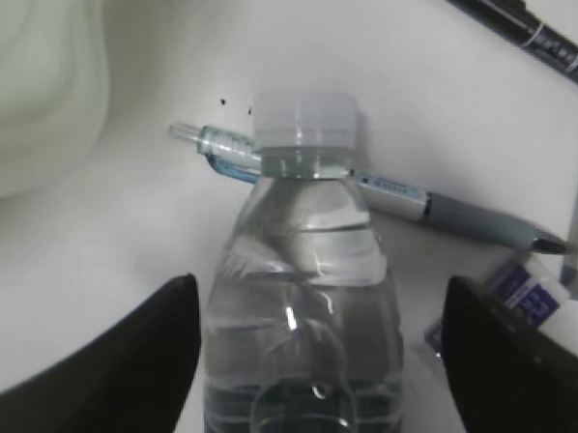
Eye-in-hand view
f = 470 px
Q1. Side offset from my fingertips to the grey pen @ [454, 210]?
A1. Right: 4.7 cm.

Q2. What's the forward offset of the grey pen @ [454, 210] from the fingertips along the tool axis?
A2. 5.3 cm.

